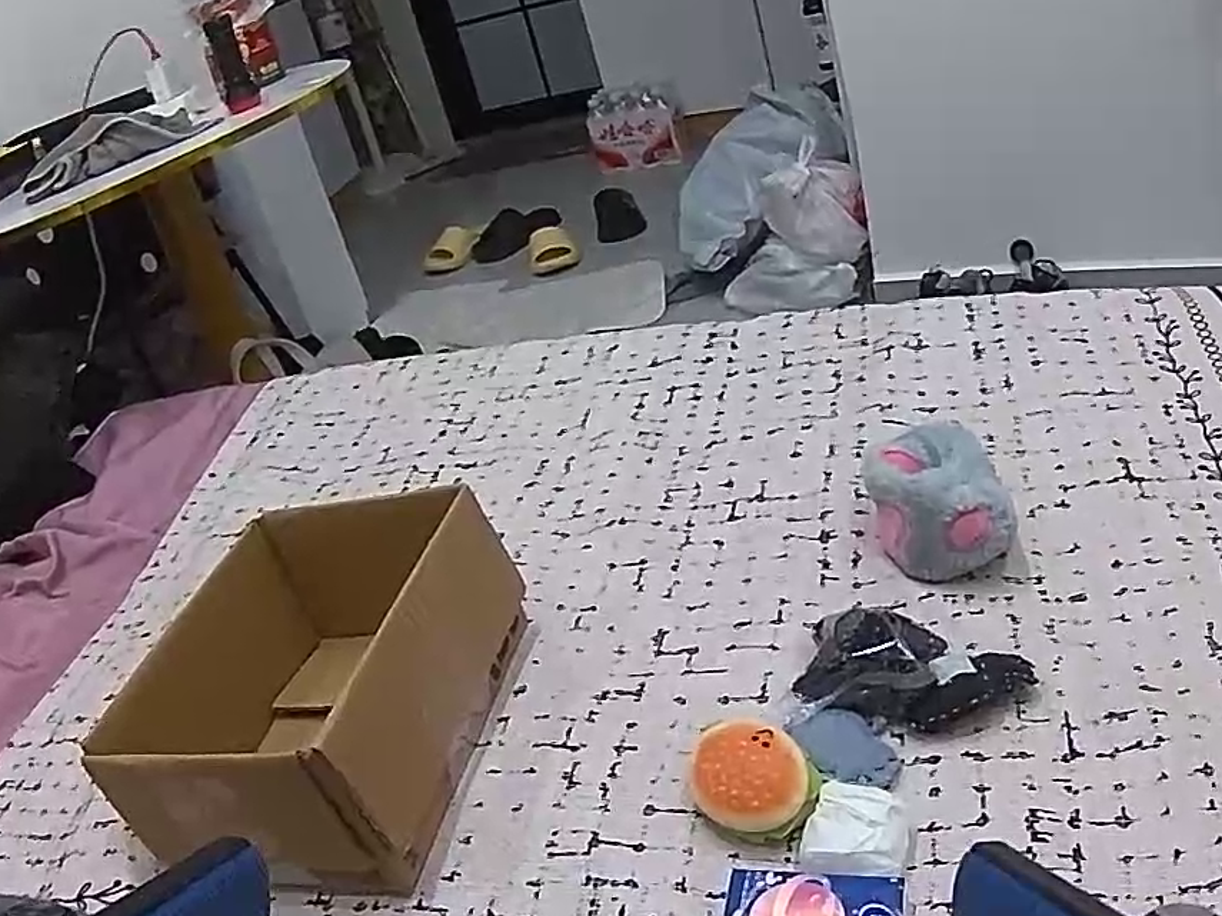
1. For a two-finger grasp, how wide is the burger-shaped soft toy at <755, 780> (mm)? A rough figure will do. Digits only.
56
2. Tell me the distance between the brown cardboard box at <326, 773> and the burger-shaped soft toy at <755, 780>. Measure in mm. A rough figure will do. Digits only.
176
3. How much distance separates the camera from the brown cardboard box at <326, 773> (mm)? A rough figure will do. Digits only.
416
